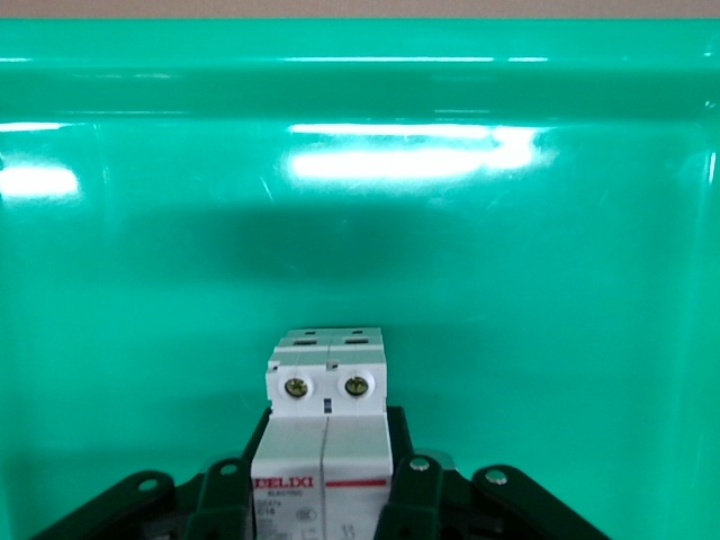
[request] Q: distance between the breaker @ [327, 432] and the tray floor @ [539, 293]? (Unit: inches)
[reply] My estimate is 3.9 in.
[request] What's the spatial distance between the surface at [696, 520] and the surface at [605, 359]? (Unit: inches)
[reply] The distance is about 2.9 in.
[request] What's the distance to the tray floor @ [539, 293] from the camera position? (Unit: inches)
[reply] Roughly 6.7 in from the viewpoint.
